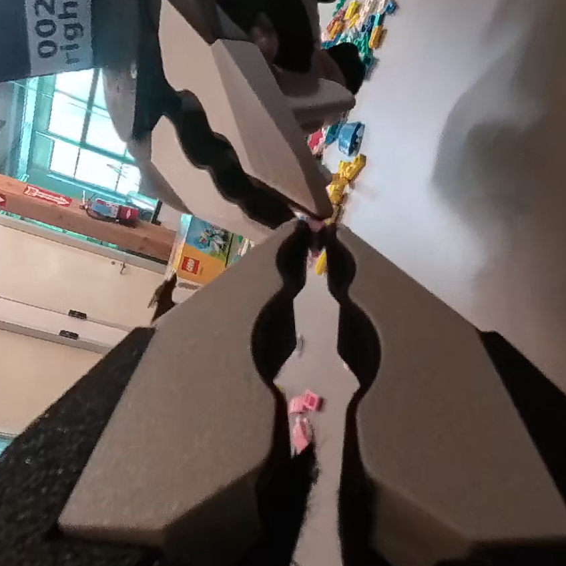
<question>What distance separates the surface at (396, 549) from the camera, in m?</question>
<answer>0.071 m</answer>
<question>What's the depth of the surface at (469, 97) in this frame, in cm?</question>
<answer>22.5 cm</answer>
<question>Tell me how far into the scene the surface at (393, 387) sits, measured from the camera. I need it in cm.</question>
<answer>8.3 cm</answer>
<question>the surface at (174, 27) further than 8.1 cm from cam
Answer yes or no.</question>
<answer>Yes</answer>
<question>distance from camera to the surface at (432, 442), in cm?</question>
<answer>7.4 cm</answer>
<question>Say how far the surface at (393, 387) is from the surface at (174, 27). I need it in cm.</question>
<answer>15.5 cm</answer>
